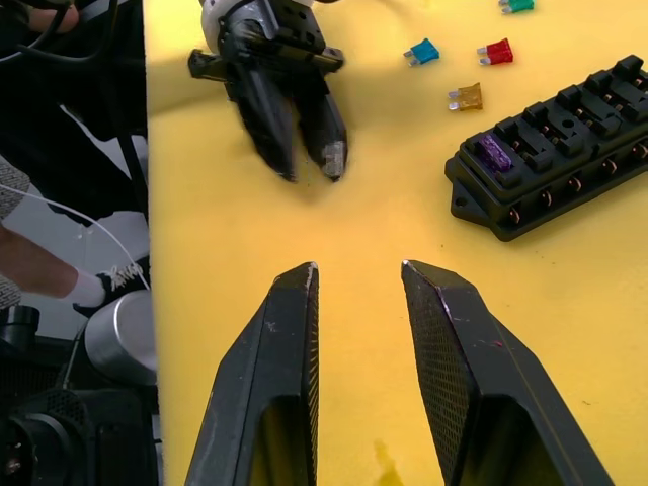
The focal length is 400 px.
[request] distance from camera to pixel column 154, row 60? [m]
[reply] approximately 0.318 m
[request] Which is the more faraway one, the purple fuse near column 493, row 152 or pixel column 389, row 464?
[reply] the purple fuse near column 493, row 152
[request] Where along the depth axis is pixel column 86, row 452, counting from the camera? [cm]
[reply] approximately 26.5 cm
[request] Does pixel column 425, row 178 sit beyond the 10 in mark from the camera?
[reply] nope
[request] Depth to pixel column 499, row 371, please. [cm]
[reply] approximately 6.1 cm
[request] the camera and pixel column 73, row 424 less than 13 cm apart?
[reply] nope
